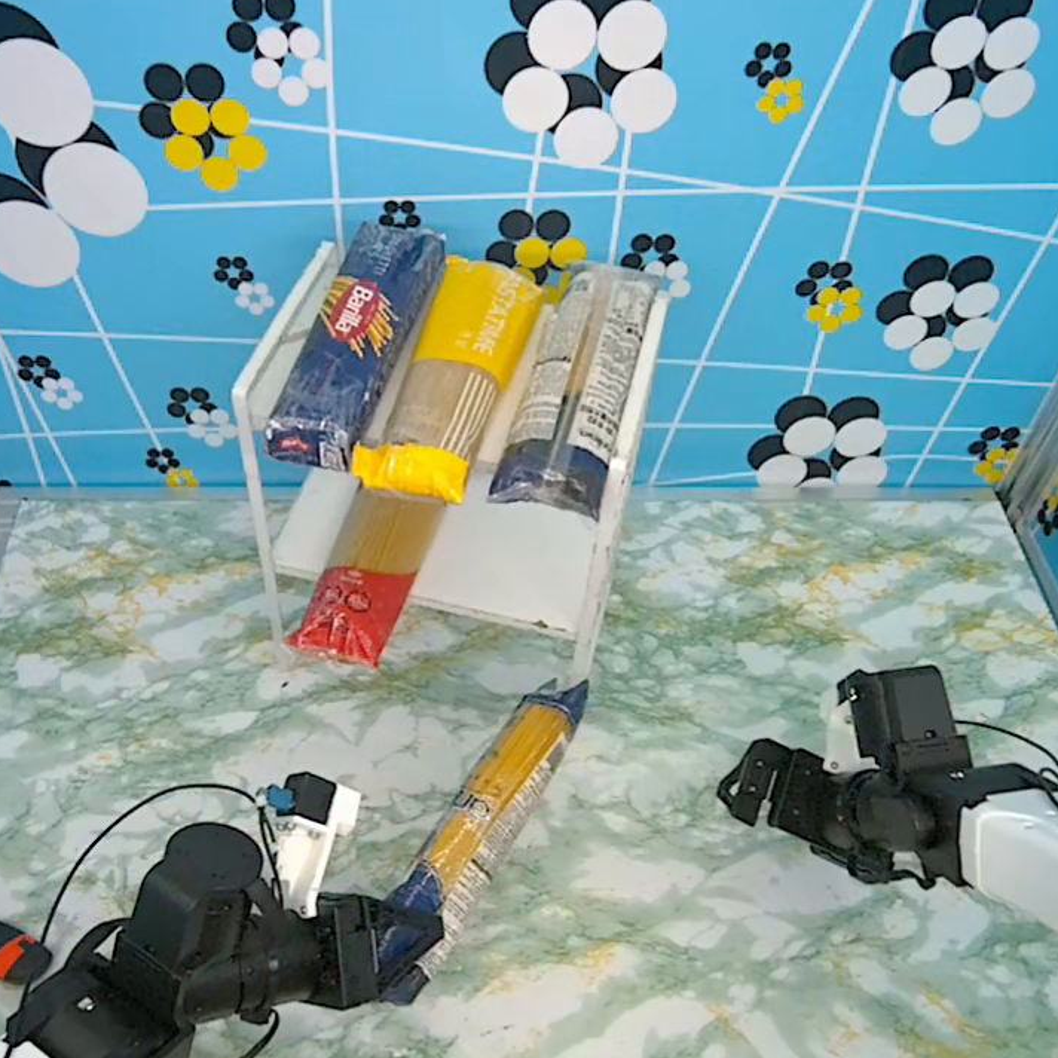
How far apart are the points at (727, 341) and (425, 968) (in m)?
0.704
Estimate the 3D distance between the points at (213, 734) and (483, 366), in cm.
44.9
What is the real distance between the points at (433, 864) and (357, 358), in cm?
36.7
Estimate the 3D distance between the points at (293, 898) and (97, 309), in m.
0.659
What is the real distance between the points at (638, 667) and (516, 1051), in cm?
38.9
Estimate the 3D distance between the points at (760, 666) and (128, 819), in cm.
64.2
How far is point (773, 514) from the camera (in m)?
1.213
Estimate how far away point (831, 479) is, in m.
1.256
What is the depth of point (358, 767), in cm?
101.1
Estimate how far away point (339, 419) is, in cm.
75.5
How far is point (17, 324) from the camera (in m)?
1.107
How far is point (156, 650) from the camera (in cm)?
109.0
